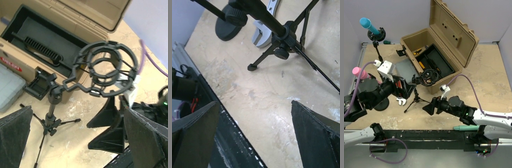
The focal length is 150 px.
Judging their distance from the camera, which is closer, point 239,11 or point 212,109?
point 212,109

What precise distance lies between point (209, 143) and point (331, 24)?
24.3 centimetres

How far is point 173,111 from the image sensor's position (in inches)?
19.76

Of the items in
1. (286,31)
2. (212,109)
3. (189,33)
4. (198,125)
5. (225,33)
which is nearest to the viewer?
(198,125)

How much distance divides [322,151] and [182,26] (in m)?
0.666

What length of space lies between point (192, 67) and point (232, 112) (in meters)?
0.247

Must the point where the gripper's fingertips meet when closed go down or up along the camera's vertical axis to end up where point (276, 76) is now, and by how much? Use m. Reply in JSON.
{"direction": "up", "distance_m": 0.042}

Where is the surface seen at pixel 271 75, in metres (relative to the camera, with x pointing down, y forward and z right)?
(-0.016, 0.292, 0.029)

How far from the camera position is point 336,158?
0.069m

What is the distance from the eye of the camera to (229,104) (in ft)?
1.137

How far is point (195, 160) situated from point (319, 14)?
0.275 meters

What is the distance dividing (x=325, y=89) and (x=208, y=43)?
1.225 ft

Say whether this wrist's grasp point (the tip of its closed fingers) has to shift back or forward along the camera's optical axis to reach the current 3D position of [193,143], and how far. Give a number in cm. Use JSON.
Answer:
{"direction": "back", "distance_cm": 6.2}

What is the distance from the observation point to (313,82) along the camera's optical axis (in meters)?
0.237

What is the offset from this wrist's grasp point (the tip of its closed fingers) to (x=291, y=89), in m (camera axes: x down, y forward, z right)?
(-0.020, 0.111, 0.063)

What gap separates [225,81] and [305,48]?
205mm

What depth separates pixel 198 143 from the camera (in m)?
0.094

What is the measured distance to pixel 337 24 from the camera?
23.4 cm

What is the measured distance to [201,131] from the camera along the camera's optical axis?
0.325ft

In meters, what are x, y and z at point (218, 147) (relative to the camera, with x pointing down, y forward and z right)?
(0.138, 0.325, -0.080)

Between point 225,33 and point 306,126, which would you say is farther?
point 225,33

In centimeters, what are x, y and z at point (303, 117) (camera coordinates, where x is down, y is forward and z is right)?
(2.5, 11.4, 3.6)

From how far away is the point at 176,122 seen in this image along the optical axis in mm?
90

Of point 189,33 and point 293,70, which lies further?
point 189,33

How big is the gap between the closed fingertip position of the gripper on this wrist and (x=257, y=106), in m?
0.149

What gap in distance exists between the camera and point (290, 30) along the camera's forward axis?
208 mm

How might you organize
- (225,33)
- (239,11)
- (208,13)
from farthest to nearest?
(208,13)
(225,33)
(239,11)
